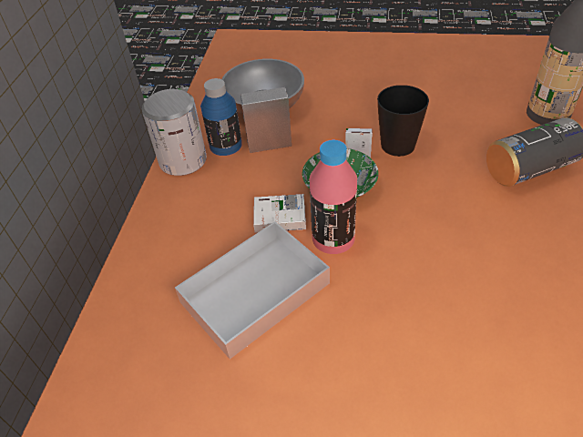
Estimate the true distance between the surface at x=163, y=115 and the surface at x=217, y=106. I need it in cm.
Approx. 8.3 centimetres.
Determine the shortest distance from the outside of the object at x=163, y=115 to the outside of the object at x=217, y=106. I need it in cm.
Approx. 0.9 centimetres.
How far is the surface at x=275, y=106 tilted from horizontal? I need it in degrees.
Approx. 90°.
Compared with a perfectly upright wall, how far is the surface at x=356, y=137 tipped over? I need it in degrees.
Approx. 1°.
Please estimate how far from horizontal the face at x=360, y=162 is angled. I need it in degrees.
Approx. 45°.
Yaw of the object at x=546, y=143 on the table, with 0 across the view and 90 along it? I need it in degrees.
Approx. 23°.
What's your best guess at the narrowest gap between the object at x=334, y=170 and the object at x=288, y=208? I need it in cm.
Approx. 1.1 centimetres.
